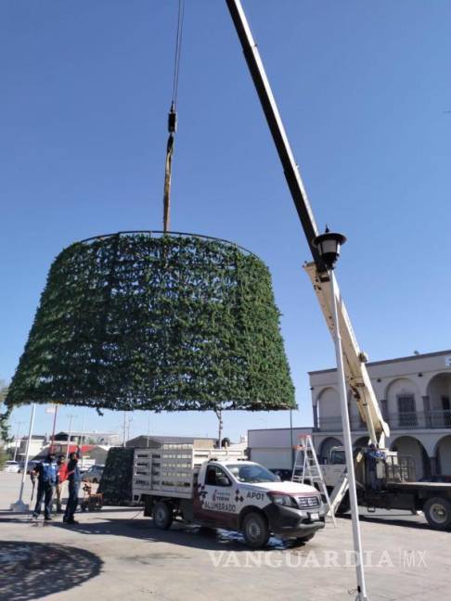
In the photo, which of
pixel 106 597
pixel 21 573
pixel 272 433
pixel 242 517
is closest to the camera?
pixel 106 597

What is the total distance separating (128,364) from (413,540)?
8.61 meters

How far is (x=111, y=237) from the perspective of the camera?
12.5 metres

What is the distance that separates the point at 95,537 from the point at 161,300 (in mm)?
5876

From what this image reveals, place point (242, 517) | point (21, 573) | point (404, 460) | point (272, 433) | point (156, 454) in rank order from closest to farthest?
1. point (21, 573)
2. point (242, 517)
3. point (156, 454)
4. point (404, 460)
5. point (272, 433)

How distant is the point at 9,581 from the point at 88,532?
16.2ft

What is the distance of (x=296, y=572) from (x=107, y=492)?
11136 millimetres

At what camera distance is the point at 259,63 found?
884 cm

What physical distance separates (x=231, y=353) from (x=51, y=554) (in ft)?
18.2

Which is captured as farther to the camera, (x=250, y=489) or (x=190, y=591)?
(x=250, y=489)

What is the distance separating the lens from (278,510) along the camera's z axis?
33.2ft

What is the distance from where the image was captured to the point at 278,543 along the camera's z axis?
36.4 feet

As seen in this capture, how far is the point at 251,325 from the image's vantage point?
12102 millimetres

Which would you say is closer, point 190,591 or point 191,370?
point 190,591

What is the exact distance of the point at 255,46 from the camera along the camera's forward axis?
8734 millimetres

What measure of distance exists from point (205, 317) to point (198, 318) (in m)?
0.18

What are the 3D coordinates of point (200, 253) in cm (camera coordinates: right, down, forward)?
(-63, -119, 1196)

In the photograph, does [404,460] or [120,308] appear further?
[404,460]

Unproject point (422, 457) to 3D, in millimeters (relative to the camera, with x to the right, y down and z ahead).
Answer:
(14657, 11691, 34938)

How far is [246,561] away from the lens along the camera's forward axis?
9.02 metres

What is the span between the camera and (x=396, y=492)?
15617 millimetres

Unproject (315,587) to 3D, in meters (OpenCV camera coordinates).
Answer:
(1.38, 4.42, 7.24)

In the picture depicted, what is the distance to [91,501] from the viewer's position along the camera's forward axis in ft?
54.4
